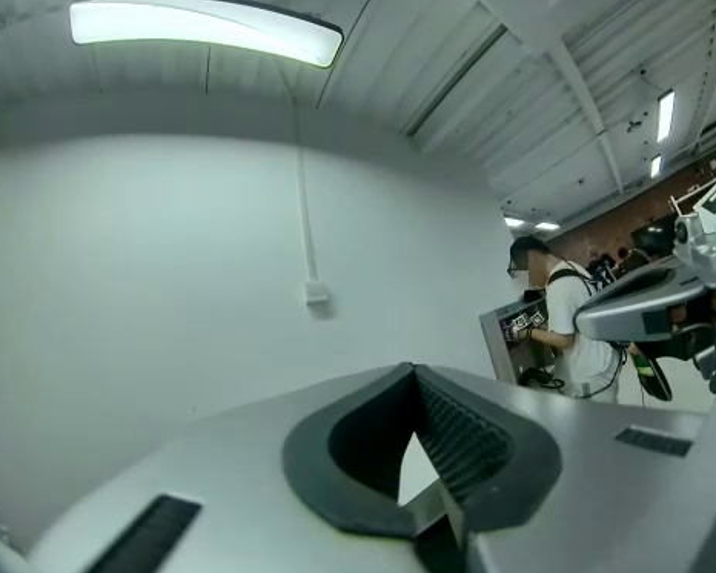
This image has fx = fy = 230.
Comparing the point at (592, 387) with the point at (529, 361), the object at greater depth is the point at (529, 361).
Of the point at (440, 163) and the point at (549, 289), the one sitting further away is the point at (440, 163).
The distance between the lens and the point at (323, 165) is 118 centimeters.
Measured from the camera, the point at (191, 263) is 82 centimeters away.
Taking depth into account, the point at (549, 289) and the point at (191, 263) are 162 centimeters apart.
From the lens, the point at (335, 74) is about 104 centimeters away.
